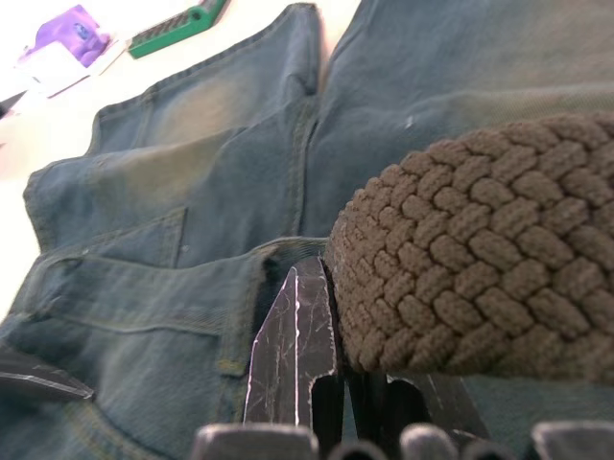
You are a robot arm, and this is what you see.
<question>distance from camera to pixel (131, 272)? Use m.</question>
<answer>0.23 m</answer>
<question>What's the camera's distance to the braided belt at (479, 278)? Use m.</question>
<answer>0.05 m</answer>
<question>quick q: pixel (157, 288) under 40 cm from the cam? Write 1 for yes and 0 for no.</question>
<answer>1</answer>
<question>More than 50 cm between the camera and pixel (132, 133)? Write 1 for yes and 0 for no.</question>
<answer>0</answer>
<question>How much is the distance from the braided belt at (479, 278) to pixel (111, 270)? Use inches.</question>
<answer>10 in</answer>
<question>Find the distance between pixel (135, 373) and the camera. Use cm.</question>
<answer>18 cm</answer>
